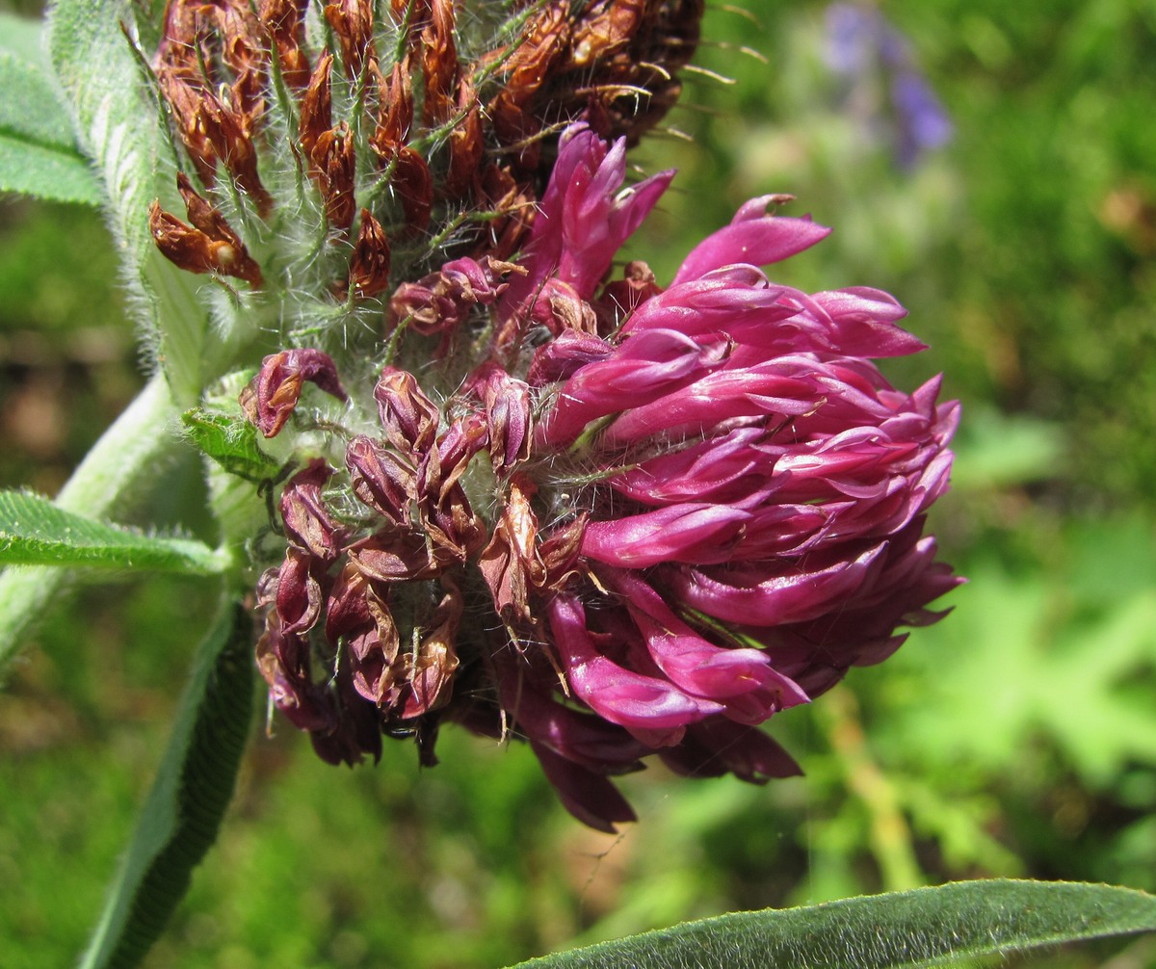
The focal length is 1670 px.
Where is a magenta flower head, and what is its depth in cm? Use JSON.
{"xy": [612, 502], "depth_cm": 8.2}
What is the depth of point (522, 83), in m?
0.086
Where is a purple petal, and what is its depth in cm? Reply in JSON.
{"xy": [620, 684], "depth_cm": 7.7}
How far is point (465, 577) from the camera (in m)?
0.082
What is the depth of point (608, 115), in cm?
9.0
